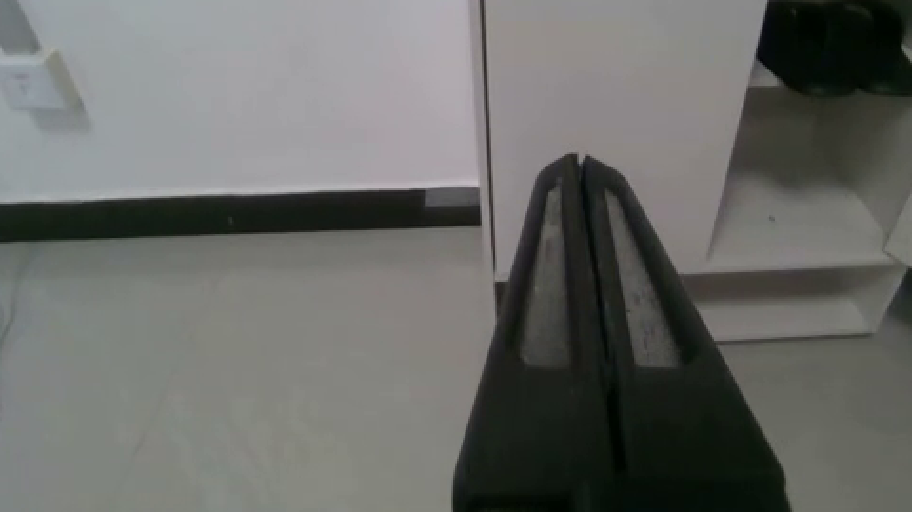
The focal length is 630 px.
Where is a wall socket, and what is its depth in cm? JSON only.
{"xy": [37, 80], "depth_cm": 75.5}
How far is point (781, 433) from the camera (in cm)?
70.5
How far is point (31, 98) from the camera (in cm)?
76.9
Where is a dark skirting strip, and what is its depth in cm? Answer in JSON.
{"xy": [208, 212], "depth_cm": 89.8}
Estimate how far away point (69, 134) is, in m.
0.824
